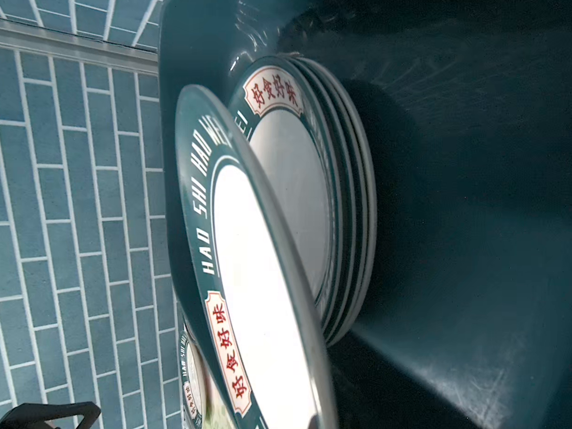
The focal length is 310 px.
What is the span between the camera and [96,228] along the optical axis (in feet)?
2.236

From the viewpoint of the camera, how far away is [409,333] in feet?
0.516

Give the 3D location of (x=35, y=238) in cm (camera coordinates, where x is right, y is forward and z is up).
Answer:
(-44.5, 64.0, -4.6)

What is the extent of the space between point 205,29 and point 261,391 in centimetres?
26.2

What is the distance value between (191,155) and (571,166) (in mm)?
169

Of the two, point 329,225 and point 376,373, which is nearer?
point 329,225

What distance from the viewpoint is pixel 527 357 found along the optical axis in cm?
10.5

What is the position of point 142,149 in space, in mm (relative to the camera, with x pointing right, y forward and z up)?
(-281, 702, 117)

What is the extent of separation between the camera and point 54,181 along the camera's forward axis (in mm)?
644

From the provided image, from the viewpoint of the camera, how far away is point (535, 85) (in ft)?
0.339

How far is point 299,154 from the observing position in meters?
0.182

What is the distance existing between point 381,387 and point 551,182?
0.459 feet

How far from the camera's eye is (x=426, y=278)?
5.78 inches

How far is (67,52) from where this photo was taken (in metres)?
0.623

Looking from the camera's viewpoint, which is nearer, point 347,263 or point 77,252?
point 347,263

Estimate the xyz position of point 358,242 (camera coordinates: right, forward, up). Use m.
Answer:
(0.036, 0.148, -0.013)

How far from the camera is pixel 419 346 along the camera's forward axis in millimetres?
151

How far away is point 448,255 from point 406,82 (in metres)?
0.081

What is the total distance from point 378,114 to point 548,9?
0.084 meters

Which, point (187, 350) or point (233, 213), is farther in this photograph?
point (187, 350)

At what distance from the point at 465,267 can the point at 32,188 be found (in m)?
0.724

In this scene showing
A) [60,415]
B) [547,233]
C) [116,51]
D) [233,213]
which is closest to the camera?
[547,233]

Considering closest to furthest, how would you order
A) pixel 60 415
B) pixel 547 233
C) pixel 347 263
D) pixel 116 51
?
pixel 547 233 < pixel 347 263 < pixel 60 415 < pixel 116 51
